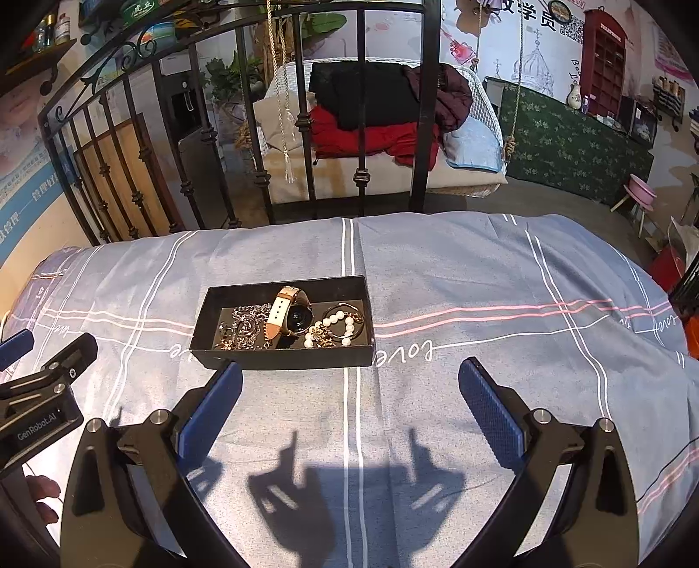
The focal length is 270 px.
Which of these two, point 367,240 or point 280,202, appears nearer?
point 367,240

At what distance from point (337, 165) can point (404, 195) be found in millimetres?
329

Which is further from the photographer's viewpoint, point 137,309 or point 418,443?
point 137,309

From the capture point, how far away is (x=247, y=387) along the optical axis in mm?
261

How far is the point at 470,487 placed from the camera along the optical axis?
0.167m

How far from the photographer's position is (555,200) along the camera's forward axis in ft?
4.872

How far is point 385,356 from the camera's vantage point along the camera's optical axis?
278 mm

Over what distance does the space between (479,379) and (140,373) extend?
0.371 m

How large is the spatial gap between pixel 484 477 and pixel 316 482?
15.2 centimetres

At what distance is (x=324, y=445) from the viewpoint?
8.54 inches

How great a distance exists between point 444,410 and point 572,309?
0.257 m

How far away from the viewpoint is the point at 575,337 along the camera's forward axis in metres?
0.260

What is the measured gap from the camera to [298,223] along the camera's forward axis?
44.3cm

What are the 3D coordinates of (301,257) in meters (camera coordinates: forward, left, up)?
(0.385, 0.069, 0.037)

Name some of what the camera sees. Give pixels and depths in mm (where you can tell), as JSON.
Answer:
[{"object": "pearl bracelet", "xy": [332, 330]}, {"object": "pale strap", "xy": [277, 312], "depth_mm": 265}, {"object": "chain necklace", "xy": [245, 328]}, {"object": "black open box", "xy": [284, 354], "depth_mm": 252}]

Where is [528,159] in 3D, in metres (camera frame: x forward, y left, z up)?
(1.522, -1.347, 0.926)

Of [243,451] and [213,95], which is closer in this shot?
[243,451]

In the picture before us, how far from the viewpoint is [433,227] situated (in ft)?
1.332
